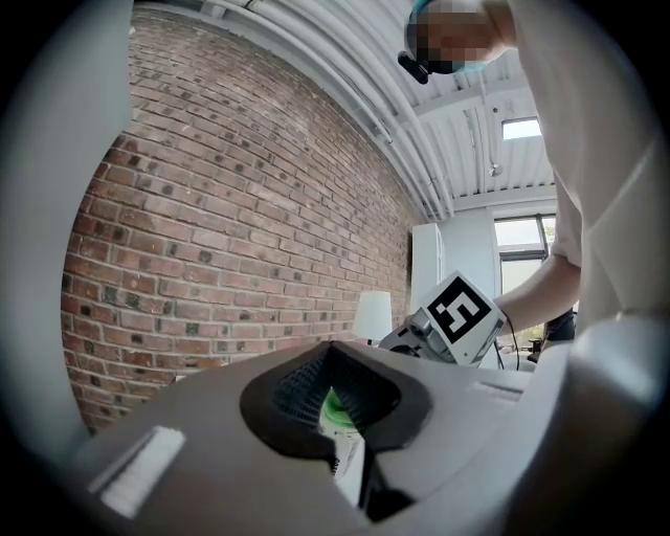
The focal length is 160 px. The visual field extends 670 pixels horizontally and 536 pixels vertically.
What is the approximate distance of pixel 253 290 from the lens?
21.26 inches

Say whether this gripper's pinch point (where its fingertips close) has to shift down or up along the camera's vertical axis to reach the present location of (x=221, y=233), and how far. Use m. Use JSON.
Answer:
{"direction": "up", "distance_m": 0.160}

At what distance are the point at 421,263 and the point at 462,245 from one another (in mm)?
1506

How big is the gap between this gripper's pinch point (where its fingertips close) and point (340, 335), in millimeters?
837

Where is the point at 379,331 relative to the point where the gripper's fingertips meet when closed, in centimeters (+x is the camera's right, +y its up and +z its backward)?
(16.0, -18.9, -43.6)

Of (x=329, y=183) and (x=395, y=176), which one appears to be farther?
(x=395, y=176)

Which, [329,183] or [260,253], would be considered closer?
[260,253]

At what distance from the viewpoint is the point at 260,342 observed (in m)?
0.541

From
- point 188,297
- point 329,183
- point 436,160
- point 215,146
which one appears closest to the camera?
point 188,297

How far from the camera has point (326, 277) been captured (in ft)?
2.643

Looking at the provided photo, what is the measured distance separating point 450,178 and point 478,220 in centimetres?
92.3

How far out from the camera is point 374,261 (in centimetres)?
116.5

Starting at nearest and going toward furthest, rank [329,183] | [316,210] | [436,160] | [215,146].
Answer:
[215,146]
[316,210]
[329,183]
[436,160]

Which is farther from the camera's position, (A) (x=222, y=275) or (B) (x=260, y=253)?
(B) (x=260, y=253)

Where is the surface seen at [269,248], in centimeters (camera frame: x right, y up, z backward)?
(-25.2, 6.7, -59.2)

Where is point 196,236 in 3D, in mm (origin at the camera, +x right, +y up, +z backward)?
(-437, 94, -405)

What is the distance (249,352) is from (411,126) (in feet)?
6.729

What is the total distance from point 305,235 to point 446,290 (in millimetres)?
646

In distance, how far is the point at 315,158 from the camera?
77.9 cm

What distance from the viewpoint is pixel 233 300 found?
48.6 centimetres

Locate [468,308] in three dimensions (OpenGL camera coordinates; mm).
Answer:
(132, -42, -126)

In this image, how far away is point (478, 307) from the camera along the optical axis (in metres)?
0.116

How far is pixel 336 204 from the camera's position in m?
0.887

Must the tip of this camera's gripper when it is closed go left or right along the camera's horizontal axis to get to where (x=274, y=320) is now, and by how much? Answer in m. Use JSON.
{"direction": "left", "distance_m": 0.245}

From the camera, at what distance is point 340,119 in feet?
3.184

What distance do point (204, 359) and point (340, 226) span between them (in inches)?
34.64

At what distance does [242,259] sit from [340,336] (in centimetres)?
66.8
